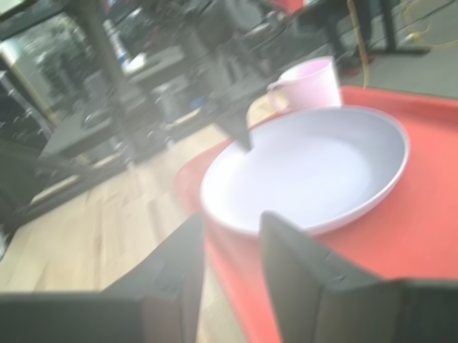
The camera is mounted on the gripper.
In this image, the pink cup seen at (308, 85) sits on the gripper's right.
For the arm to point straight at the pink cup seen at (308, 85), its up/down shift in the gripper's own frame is 0.6 in up.
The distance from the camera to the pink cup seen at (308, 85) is 18.9 in.
